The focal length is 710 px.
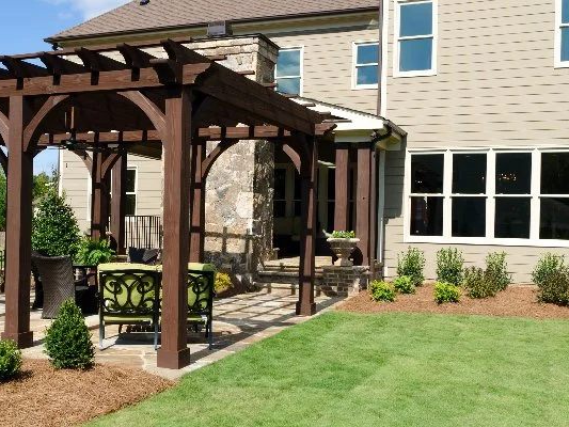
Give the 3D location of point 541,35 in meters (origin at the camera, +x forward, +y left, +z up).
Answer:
(12.46, -4.44, 3.07)

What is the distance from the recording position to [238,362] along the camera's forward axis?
254 inches

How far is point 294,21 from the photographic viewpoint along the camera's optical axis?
15332mm

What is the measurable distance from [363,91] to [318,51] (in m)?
1.43

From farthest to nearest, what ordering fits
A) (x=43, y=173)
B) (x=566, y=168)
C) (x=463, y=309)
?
(x=43, y=173), (x=566, y=168), (x=463, y=309)

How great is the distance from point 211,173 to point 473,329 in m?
5.50

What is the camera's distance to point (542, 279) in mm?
11478

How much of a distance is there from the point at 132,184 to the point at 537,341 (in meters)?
10.7

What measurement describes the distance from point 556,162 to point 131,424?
9855 mm

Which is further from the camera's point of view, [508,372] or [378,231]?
[378,231]

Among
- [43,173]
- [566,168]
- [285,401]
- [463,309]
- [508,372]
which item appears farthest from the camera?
[43,173]

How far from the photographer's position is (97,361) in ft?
20.6

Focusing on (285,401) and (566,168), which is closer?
(285,401)

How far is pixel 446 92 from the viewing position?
13.0 meters

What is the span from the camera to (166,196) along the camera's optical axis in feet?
20.4

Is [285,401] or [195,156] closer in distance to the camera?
[285,401]

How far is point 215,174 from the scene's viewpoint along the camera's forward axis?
12323 mm

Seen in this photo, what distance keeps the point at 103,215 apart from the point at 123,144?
191 cm

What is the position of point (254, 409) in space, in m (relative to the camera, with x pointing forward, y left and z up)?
(5.09, 0.21, -1.40)

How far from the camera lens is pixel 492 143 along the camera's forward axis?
12670 mm

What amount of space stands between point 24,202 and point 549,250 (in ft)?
29.4

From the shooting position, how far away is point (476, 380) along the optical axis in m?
6.11

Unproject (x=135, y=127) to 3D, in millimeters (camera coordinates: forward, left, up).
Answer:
(10381, 2187, 1256)
